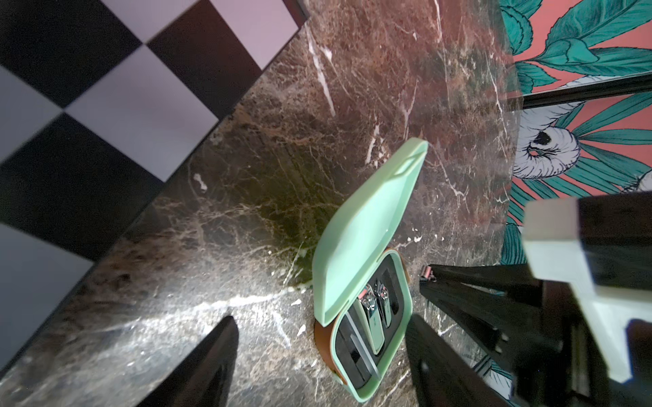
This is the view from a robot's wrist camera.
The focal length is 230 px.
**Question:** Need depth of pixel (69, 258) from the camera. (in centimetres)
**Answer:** 7.0 centimetres

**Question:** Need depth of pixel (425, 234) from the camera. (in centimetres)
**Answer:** 30.6 centimetres

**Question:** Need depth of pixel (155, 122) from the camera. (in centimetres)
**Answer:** 8.2 centimetres

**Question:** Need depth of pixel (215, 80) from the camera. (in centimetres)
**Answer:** 9.4 centimetres

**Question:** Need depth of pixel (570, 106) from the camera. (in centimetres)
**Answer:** 66.9 centimetres

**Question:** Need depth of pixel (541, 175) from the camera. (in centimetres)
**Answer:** 68.4 centimetres

